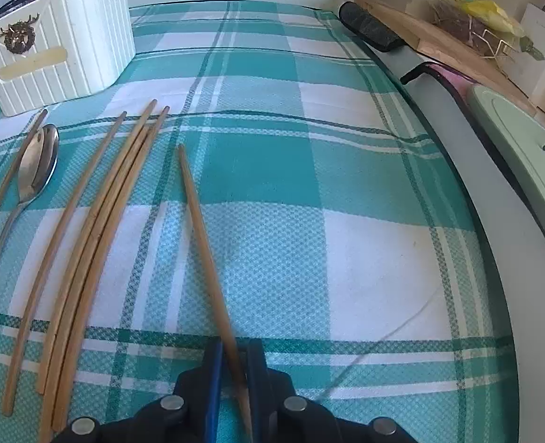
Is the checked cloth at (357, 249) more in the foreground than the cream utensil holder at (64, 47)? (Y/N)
Y.

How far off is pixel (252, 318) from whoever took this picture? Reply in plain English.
Its depth is about 127 mm.

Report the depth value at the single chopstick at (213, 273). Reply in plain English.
Estimated at 137 mm.

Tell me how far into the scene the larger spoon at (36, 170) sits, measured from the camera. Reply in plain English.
The larger spoon at (36, 170) sits about 152 mm away.

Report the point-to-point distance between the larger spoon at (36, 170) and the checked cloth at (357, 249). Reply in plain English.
About 217 mm.

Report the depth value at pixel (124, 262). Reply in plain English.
About 135 mm.

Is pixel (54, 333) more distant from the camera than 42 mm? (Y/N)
Y.

